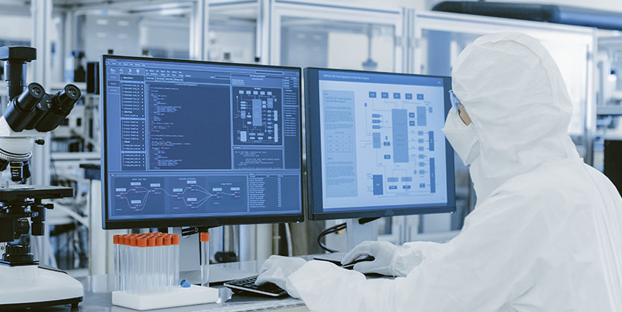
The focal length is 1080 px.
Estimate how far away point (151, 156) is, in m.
2.463
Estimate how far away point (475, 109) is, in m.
2.190
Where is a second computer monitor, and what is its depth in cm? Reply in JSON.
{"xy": [198, 144], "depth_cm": 252.8}
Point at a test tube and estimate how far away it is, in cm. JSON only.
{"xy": [204, 259], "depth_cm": 249.6}
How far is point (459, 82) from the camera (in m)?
2.210
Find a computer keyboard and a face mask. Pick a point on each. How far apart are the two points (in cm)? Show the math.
Computer keyboard: at (255, 288), depth ≈ 241.6 cm
Face mask: at (461, 138), depth ≈ 228.2 cm
Gap across the image ≈ 55.3 cm
Depth gap = 241.6 - 228.2 = 13.4 cm
Total distance = sqrt(gap across the image^2 + depth gap^2) = sqrt(55.3^2 + 13.4^2) = 56.9 cm
